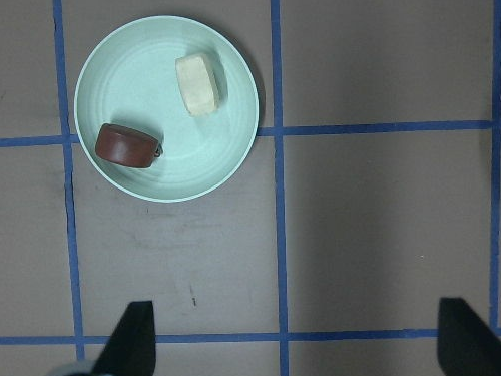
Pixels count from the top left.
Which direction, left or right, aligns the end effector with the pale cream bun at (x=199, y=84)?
The answer is left.
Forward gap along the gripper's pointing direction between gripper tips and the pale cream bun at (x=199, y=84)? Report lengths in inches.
Close to 12.7in.
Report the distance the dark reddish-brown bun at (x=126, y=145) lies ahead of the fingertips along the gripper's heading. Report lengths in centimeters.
Approx. 32.6cm.
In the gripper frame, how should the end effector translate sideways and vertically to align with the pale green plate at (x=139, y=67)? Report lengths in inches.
The in-plane displacement from the gripper axis to the pale green plate at (x=139, y=67) amounts to 5.7in to the left and 4.1in up.
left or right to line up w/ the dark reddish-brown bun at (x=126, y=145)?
It's left for the dark reddish-brown bun at (x=126, y=145).
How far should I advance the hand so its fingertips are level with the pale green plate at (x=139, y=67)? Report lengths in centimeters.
Approximately 37.1cm.
